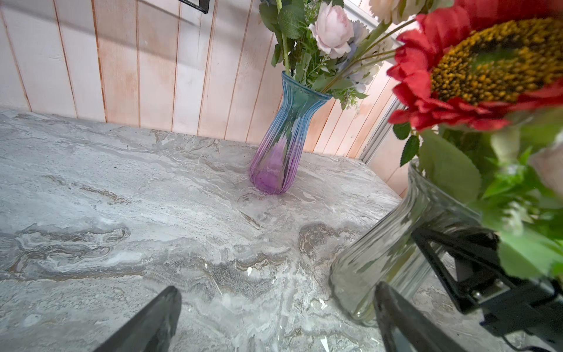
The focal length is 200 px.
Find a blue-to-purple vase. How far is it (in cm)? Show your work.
Position in the image: (280, 136)
Edge pixels: (259, 189), (306, 87)
Size in pixels = √((306 - 259)² + (189 - 87)²) = 112 px
Actual size ≈ 21.4 cm
Depth = focal length · actual size / size in pixels = 200 · 21.4 / 112 = 38.2 cm
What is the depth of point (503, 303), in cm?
17.0
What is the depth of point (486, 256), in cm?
17.3
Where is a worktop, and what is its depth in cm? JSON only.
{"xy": [121, 198], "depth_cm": 30.2}
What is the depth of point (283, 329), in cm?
24.4
